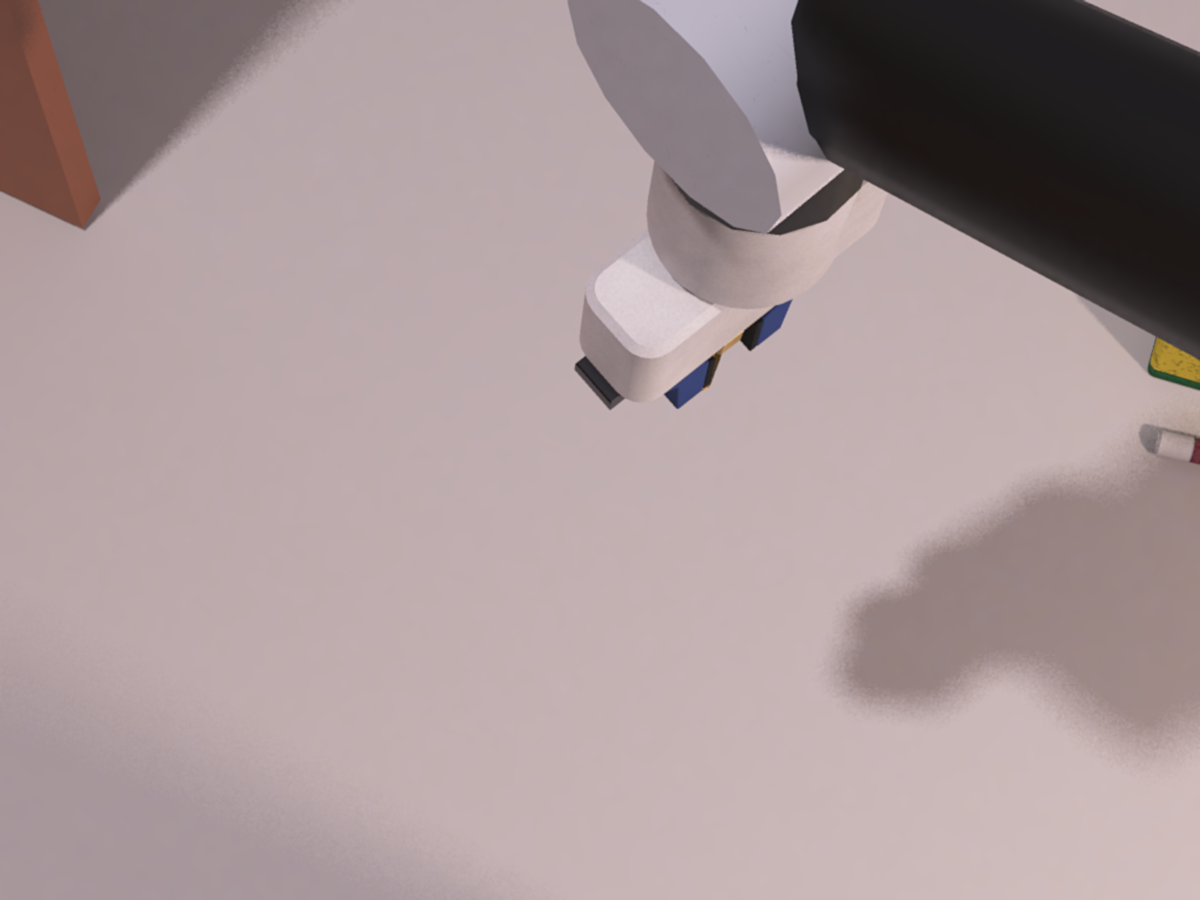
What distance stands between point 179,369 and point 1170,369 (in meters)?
0.37

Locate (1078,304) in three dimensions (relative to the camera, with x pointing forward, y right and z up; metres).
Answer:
(1.238, 0.183, 0.056)

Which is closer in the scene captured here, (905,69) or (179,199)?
(905,69)

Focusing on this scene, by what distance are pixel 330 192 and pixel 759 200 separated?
0.59m

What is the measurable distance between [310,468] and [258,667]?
0.08 meters

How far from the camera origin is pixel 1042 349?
1231 millimetres

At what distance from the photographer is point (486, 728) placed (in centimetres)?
117.6

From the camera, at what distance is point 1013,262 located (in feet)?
4.08

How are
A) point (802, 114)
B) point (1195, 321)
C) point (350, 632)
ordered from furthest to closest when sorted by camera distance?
point (350, 632) → point (802, 114) → point (1195, 321)

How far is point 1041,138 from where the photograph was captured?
23.93 inches

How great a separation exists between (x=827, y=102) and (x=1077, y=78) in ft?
0.21

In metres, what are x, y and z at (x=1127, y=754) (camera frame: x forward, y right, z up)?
(1.174, 0.191, -0.110)

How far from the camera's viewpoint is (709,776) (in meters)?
1.17

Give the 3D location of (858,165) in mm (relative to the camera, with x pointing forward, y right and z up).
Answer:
(660, 53, 58)

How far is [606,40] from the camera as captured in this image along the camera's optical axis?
2.270ft

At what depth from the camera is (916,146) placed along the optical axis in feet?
2.08

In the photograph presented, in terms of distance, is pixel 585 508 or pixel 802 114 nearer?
pixel 802 114

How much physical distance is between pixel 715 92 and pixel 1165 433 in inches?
22.96

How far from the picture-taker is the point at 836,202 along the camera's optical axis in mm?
749

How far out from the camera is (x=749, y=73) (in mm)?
657

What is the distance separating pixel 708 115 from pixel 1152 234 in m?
0.12

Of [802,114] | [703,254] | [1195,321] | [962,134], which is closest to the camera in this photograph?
[1195,321]
